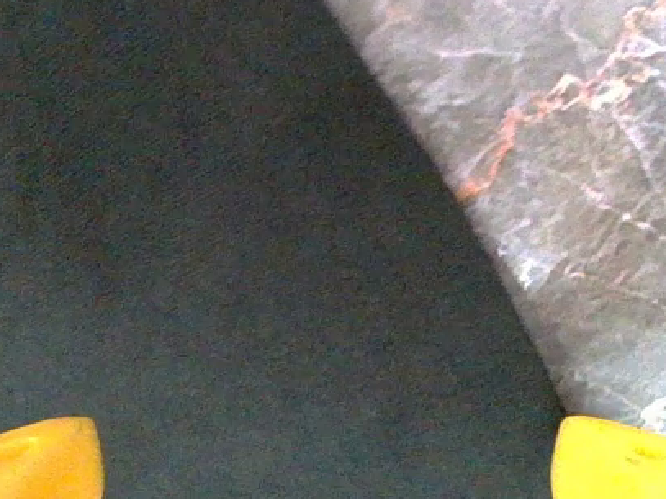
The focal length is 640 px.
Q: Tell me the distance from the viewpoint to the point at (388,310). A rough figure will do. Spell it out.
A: eleven centimetres
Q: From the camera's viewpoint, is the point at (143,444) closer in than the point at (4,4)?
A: no
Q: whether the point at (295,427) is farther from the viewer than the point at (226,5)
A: yes
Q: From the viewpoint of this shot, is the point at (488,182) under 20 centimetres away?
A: yes
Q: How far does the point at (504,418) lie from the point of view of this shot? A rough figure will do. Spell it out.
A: twelve centimetres
